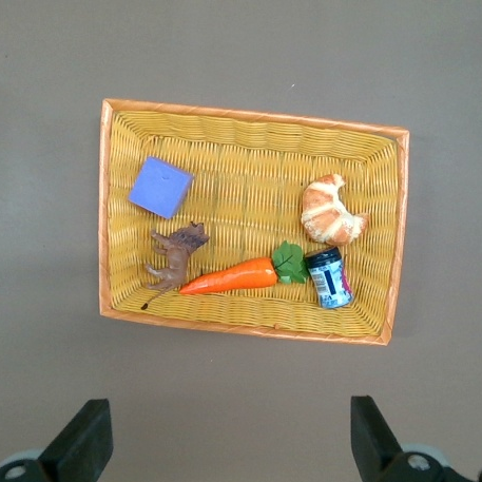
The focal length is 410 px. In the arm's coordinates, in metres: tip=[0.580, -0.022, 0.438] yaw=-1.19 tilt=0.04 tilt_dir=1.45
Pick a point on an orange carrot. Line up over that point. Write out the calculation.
Orange carrot: at (255, 273)
Where the gripper would land: (259, 269)
Offset right in the picture ~ -0.005 m
Offset up in the picture ~ -0.005 m
Picture right, in the arm's axes = (cos(yaw), sin(yaw)) = (cos(-1.19), sin(-1.19)) = (0.372, -0.928)
Picture up, in the arm's axes = (-sin(yaw), cos(yaw)) = (0.928, 0.372)
Move = offset right * picture right + offset up * picture up = -0.005 * (0.372, -0.928) + (-0.005) * (0.928, 0.372) = (-0.007, 0.003) m
Goal = tip + move = (0.580, -0.022) + (-0.007, 0.003) = (0.573, -0.019) m
Distance to move = sqrt((-0.007)**2 + 0.003**2) = 0.008 m
Lined up to begin with (within 0.02 m)? 0.008 < 0.02, so yes
